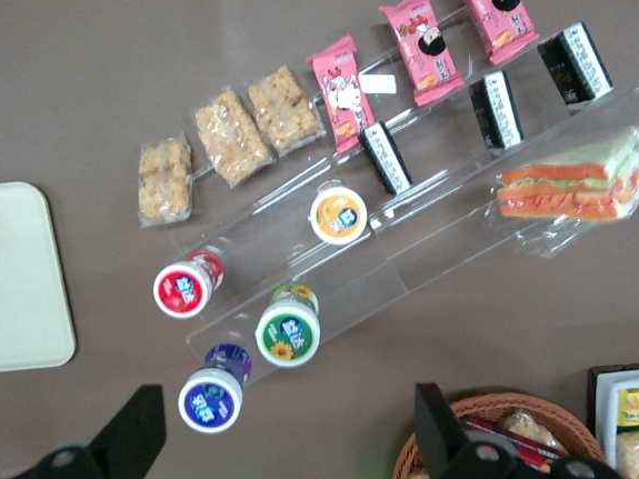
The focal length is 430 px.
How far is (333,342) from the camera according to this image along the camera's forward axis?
614 millimetres

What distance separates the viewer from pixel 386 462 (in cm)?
64.0

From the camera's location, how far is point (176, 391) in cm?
62.9

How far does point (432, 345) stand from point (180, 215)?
1.277 feet

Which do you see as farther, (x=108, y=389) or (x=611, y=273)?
(x=108, y=389)

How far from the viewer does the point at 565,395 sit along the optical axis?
617 mm

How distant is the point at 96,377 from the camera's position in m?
0.629

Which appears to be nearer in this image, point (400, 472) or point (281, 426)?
point (400, 472)

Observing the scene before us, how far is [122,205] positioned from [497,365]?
0.576 meters

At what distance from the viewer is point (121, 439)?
0.356ft

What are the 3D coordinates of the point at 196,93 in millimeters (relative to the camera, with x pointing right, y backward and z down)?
(-163, -565, -192)

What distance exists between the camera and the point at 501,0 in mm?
478

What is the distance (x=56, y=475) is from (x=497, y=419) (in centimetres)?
62.5

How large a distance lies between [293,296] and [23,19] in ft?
1.708

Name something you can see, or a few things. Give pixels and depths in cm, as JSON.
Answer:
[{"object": "green gum", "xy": [289, 332], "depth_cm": 36.8}]

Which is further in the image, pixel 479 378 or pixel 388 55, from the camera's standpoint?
pixel 479 378

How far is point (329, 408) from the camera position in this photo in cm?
62.8

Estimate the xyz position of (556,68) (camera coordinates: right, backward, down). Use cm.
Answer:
(24.6, -44.0, -17.8)
